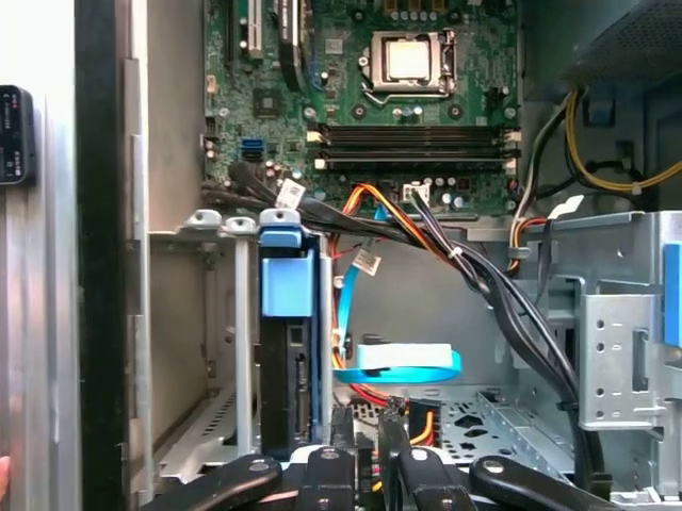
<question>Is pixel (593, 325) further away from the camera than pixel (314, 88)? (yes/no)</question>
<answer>No.</answer>
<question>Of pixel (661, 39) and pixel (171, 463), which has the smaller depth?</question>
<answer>Pixel (171, 463).</answer>
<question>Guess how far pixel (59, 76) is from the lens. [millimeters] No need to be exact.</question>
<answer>About 339 mm.</answer>
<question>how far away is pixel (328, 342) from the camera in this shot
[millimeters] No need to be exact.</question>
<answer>About 200 mm.</answer>
